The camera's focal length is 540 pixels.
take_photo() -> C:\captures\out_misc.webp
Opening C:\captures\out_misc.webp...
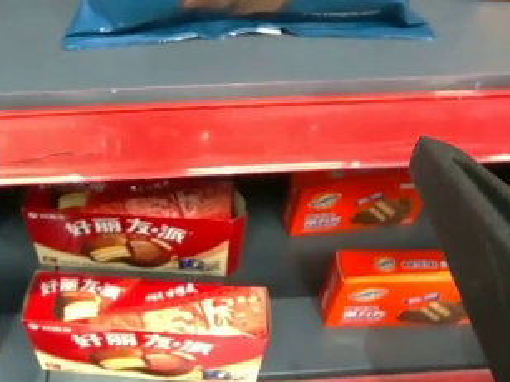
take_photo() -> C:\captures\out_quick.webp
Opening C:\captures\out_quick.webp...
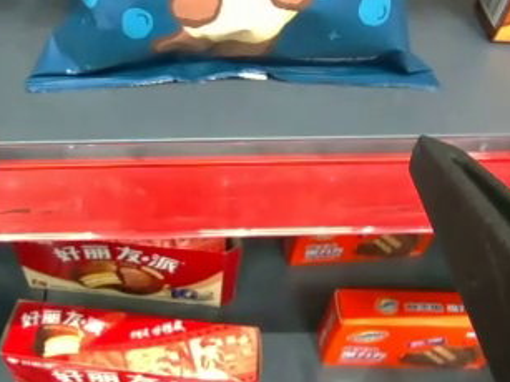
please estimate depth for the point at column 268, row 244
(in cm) 67.4 cm
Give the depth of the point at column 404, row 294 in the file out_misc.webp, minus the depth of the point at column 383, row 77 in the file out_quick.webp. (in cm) 31.4 cm
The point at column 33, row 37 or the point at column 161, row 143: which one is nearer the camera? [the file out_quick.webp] the point at column 161, row 143
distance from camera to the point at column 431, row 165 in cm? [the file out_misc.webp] 11.9 cm
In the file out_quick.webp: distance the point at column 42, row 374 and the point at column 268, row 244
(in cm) 30.5 cm
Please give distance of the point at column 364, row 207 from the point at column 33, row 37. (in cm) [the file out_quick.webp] 19.0 cm
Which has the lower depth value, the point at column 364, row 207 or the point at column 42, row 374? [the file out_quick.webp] the point at column 364, row 207
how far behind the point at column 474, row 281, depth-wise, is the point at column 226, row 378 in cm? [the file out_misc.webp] 45.2 cm
